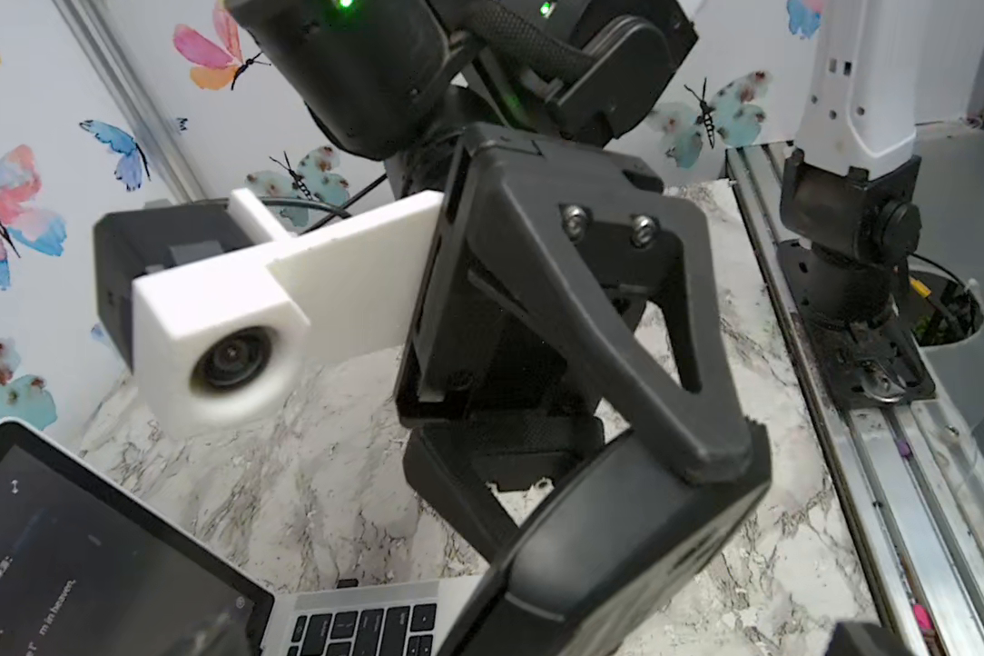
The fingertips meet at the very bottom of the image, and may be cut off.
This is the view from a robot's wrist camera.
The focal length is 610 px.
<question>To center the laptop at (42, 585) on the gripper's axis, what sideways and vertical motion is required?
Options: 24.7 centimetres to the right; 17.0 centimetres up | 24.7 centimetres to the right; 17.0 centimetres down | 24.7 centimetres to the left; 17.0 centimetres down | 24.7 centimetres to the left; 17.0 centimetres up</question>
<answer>24.7 centimetres to the left; 17.0 centimetres down</answer>
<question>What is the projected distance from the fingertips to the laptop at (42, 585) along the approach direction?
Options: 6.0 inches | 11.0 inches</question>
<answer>6.0 inches</answer>
